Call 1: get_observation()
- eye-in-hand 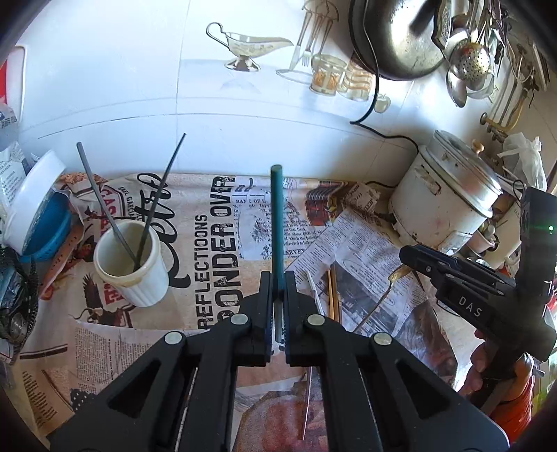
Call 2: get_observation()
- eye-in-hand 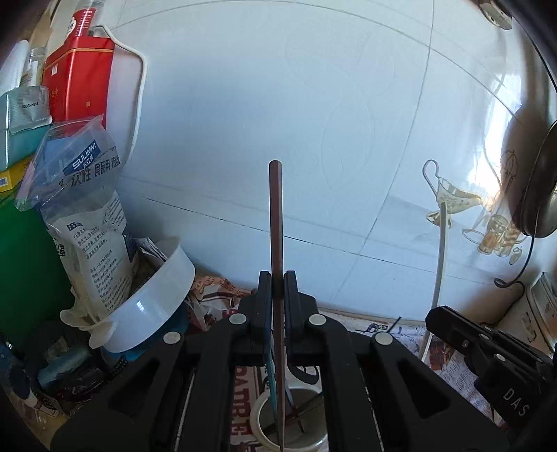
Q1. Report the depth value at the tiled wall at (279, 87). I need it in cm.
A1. 19.4

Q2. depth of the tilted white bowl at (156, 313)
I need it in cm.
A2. 17.4

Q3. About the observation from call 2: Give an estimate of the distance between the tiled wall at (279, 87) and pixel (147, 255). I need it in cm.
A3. 24.4

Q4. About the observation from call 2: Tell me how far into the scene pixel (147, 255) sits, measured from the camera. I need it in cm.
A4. 22.2

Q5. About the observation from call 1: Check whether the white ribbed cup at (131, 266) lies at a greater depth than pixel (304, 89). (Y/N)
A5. N.

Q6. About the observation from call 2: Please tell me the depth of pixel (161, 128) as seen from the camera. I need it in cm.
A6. 23.2

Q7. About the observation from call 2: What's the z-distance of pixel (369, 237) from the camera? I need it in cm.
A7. 26.9

